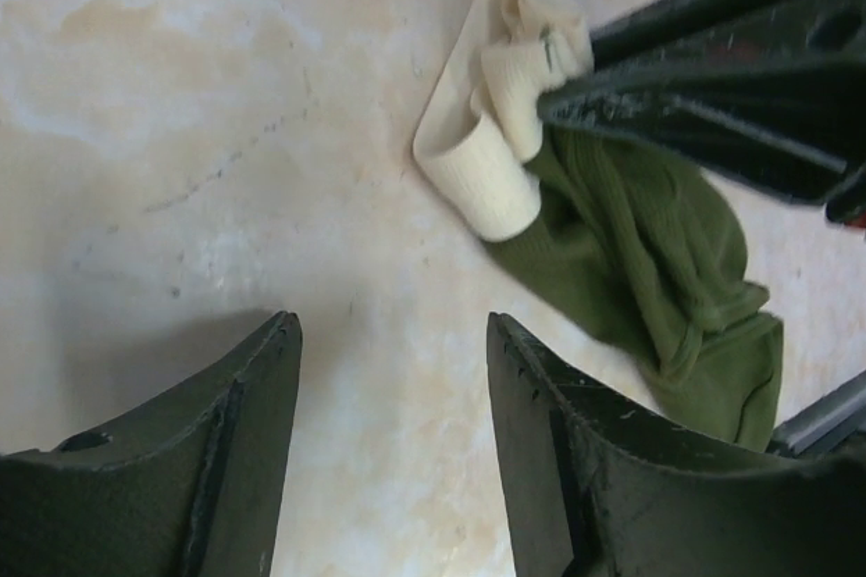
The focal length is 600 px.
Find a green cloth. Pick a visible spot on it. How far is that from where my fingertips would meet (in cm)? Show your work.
Where the fingertips would meet: pixel (390, 330), depth ≈ 14.9 cm
Green cloth: pixel (628, 252), depth ≈ 19.6 cm
Ahead = object depth - fingertip depth = 19.6 - 14.9 = 4.7 cm
Right of the fingertips ≈ 7.8 cm
Down from the fingertips ≈ -1.9 cm
Distance = √(ahead² + right² + down²) = √(4.7² + 7.8² + (-1.9)²) = 9.3 cm
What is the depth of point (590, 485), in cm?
6.9
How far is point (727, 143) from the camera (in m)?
0.163
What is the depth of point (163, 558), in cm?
6.4
